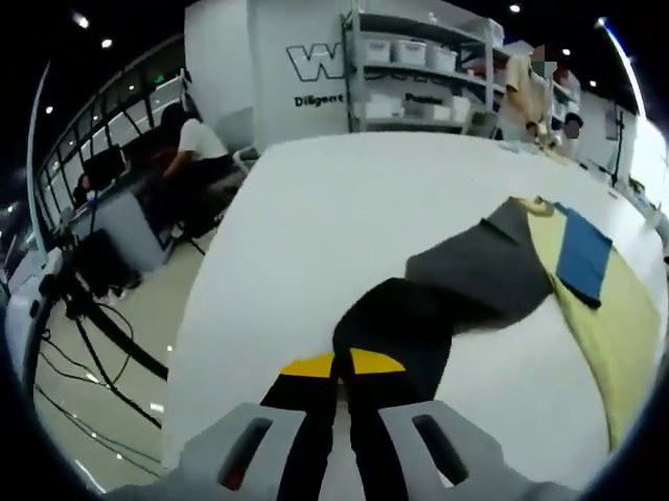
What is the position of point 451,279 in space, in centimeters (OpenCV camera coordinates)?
(10.3, 2.7, 18.4)

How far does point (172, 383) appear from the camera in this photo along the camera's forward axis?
126mm

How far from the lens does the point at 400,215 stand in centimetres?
29.6

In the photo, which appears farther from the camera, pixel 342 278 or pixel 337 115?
pixel 337 115

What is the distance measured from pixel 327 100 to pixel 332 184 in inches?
87.84

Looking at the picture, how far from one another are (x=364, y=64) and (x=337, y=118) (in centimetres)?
84.8

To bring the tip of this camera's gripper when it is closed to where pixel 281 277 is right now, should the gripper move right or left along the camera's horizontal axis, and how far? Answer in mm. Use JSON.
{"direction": "left", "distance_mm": 57}

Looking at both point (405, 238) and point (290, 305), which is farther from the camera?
point (405, 238)

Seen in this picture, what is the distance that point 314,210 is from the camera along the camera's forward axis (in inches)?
12.82

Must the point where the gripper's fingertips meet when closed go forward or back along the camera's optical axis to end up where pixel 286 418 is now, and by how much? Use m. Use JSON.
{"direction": "back", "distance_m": 0.071}

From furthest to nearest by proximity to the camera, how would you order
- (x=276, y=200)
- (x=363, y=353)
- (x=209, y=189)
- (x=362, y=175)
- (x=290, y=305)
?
(x=209, y=189), (x=362, y=175), (x=276, y=200), (x=290, y=305), (x=363, y=353)

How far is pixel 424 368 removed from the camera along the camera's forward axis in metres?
0.126

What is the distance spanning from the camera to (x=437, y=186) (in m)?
0.369

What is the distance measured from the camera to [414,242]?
0.812 ft

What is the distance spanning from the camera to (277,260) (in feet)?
0.800

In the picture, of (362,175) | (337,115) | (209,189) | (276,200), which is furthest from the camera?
(337,115)

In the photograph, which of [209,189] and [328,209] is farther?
[209,189]

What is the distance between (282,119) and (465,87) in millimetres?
2404

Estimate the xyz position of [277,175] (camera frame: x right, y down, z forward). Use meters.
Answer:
(-0.140, -0.168, 0.471)

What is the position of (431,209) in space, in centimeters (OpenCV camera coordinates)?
(13.6, -6.0, 30.6)

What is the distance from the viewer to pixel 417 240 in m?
0.251

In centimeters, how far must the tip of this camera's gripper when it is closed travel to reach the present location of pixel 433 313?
8.1

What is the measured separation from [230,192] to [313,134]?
1.201 meters

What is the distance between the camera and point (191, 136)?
1.247 m

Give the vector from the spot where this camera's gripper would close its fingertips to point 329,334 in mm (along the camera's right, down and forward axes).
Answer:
(-5, 17, 44)

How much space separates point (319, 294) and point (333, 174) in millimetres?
307

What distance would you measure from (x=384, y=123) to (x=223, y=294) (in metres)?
2.446
